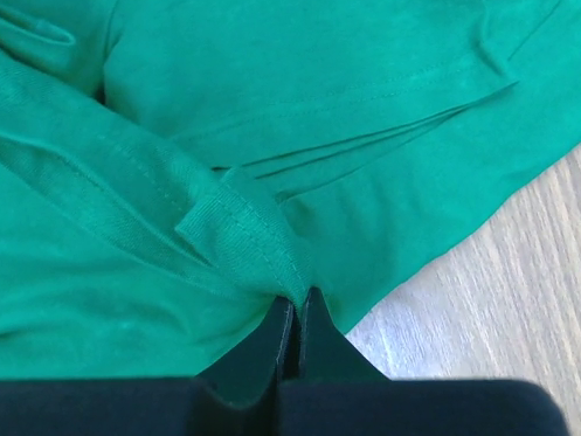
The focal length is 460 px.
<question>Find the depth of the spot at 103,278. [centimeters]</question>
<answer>about 20.5 centimeters</answer>
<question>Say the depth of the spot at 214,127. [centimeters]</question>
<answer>about 21.1 centimeters</answer>
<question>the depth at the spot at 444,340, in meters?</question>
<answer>about 0.217 meters</answer>
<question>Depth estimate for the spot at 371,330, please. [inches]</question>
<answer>about 8.6 inches</answer>
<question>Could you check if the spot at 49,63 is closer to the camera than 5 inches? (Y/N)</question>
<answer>N</answer>
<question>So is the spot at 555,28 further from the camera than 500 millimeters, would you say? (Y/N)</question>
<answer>N</answer>
